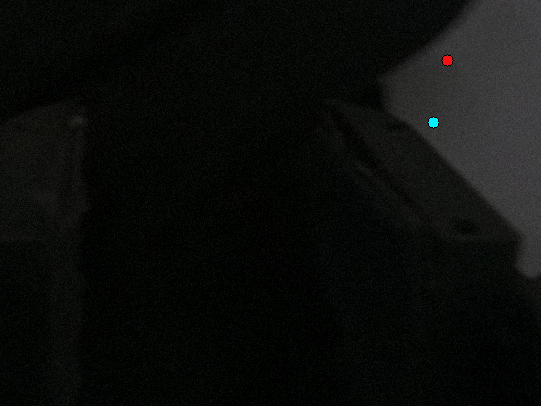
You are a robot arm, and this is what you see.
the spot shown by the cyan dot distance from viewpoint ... 6.1 inches
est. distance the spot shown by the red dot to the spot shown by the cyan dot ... 0.6 inches
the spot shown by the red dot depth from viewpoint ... 6.4 inches
